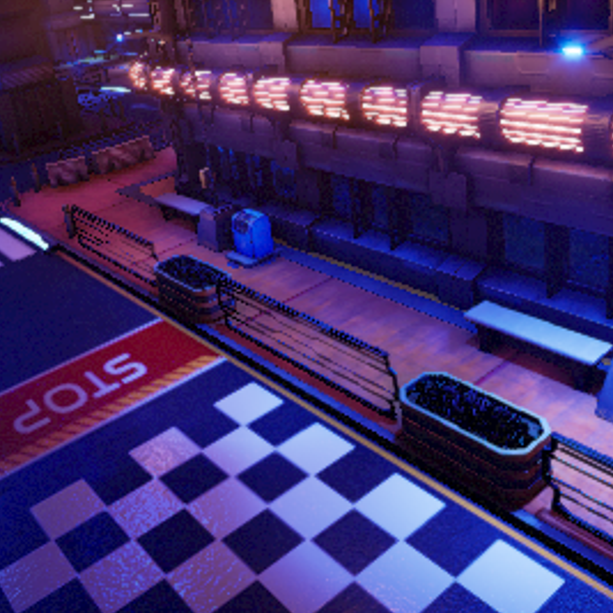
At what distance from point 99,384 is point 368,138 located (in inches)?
303

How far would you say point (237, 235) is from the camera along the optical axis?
19.0 m

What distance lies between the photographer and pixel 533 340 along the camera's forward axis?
43.4ft

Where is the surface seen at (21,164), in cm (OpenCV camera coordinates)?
(-1289, -650, 3140)

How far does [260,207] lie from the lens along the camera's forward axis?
805 inches

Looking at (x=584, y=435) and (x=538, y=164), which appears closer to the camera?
(x=584, y=435)

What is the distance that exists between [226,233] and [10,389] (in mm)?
7067

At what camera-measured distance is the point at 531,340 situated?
13.3 meters

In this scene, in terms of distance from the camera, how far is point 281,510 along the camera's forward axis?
1165 cm

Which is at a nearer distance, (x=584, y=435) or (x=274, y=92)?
(x=584, y=435)

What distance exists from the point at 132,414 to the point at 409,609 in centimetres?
633

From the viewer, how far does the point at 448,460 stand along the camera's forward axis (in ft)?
38.3

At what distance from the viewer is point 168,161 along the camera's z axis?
28138mm

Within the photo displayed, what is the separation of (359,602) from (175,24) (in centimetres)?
1625

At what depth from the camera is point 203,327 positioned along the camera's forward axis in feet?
53.5

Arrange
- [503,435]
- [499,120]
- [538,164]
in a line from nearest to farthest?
[503,435]
[499,120]
[538,164]

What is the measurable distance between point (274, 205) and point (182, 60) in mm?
5009

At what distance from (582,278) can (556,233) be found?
1.03 m

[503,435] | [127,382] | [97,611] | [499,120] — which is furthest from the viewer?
[127,382]

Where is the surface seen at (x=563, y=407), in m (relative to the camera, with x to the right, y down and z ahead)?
(4.07, 1.47, 12.81)

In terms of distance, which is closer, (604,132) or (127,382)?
(604,132)

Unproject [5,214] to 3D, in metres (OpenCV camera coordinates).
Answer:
(-10.64, -3.31, 24.75)

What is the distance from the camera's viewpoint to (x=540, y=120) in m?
11.7
